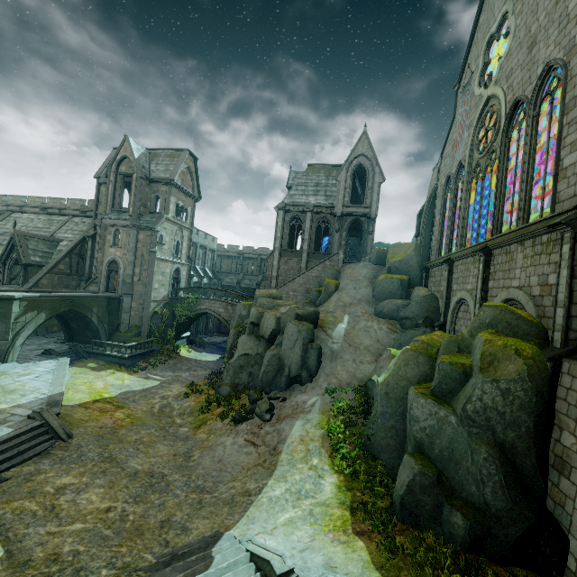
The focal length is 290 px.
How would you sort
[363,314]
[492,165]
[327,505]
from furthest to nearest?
[363,314] > [492,165] > [327,505]

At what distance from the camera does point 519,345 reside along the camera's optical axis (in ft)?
29.9

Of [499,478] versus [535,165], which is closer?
[499,478]

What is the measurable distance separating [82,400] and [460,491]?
20.0m

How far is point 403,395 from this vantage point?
1262 cm

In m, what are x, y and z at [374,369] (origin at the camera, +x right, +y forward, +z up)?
(4.87, 16.33, -4.57)

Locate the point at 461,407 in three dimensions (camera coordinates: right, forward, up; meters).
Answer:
(5.59, 9.34, -3.87)

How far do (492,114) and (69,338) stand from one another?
125ft

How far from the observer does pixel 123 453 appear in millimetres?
13133

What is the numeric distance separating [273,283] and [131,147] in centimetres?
2093

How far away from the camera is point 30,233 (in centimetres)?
2939

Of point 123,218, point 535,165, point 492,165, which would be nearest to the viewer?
point 535,165

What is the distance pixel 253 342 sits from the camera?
21.6 metres

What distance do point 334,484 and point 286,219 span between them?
28.4m

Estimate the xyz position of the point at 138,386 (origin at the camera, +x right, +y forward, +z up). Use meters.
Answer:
(-11.49, 22.08, -7.49)

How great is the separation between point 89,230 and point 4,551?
32.4m

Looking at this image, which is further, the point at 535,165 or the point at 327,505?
the point at 535,165

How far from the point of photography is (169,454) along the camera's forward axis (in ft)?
45.9

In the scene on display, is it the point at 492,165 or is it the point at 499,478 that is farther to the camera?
the point at 492,165

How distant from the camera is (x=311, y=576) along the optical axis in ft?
24.0

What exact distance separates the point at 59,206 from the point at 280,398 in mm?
38126

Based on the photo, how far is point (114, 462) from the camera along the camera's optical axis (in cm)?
1234

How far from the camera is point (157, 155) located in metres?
33.9
